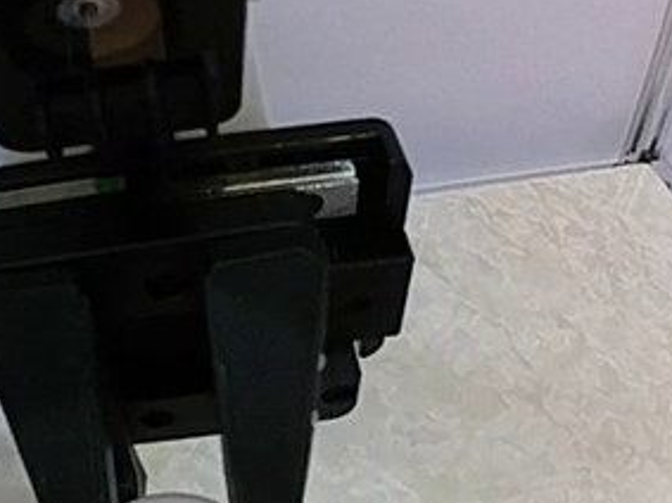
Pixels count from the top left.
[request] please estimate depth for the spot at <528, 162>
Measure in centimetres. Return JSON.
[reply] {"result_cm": 82.6}
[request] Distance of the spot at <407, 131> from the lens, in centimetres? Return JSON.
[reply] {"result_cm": 75.0}
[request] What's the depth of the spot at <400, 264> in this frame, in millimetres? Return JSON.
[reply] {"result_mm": 160}
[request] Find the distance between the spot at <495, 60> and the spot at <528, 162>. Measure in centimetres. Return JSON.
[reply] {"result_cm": 14.1}
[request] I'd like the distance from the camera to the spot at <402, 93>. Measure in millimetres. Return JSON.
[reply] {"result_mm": 715}
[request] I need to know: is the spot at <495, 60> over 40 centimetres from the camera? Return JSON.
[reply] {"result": true}
